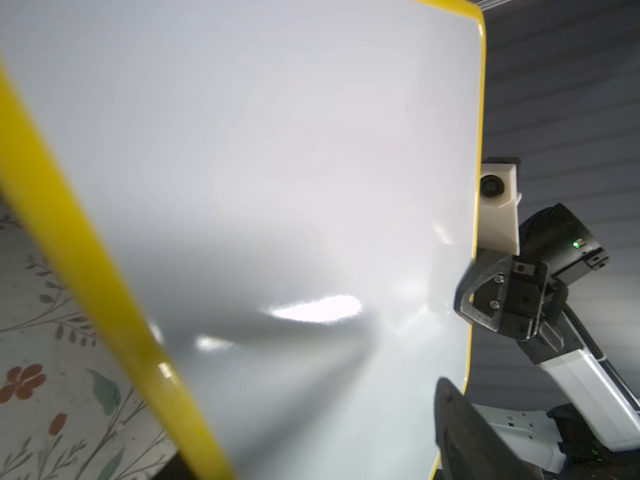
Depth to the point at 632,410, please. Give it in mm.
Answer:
289 millimetres.
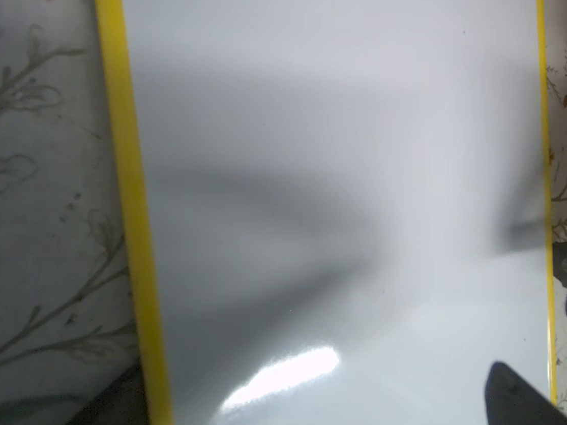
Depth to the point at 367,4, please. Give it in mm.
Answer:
118 millimetres.
